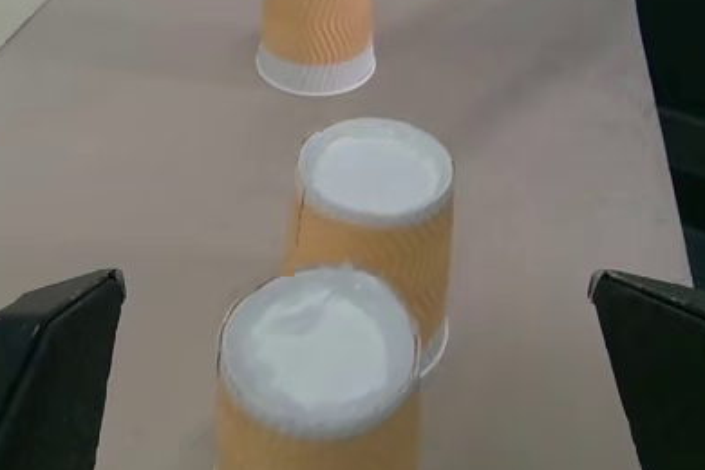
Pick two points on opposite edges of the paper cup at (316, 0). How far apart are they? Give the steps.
Actual size ~ 5.7 cm
Endpoints: (264, 0), (371, 0)
Apparent size = 371 - 264 = 107 px
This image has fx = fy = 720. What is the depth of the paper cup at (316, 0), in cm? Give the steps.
Distance from the camera = focal length * actual size / apparent size = 720 * 5.7 / 107 = 38.4 cm
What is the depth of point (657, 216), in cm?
33.2
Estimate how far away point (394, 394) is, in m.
0.172
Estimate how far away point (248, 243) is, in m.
0.320
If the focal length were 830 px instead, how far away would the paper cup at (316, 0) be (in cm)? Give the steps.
Distance from the camera = focal length * actual size / apparent size = 830 * 5.7 / 107 = 44.2 cm
